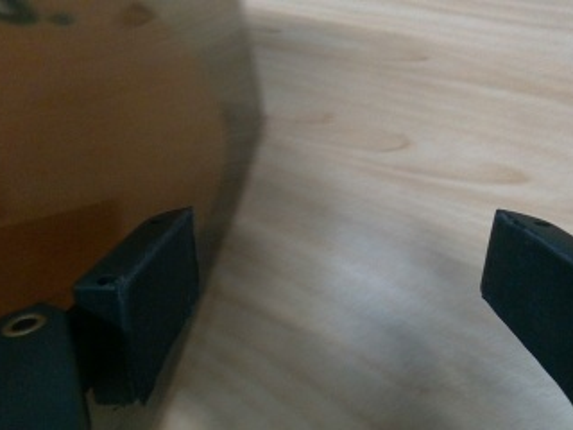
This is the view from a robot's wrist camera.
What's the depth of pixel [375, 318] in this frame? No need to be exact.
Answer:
5 inches.
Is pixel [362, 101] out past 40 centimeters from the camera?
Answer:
No
